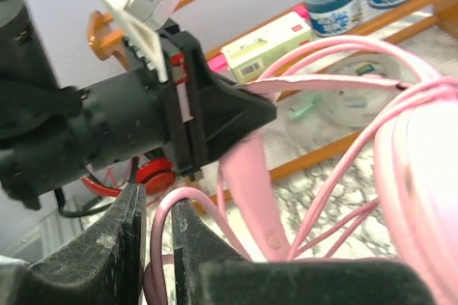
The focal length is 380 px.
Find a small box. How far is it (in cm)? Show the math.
Location: (258, 49)
Edge pixels: (230, 67), (309, 26)
Apparent size = sqrt((309 - 230)^2 + (67 - 26)^2) = 89 px
Physical size: about 11.3 cm
Distance = focal length * physical size / apparent size = 380 * 11.3 / 89 = 48.2 cm
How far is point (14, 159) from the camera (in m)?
0.222
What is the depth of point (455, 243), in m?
0.155
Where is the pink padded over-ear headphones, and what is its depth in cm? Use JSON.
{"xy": [428, 142], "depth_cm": 18.3}
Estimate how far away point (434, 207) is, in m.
0.166
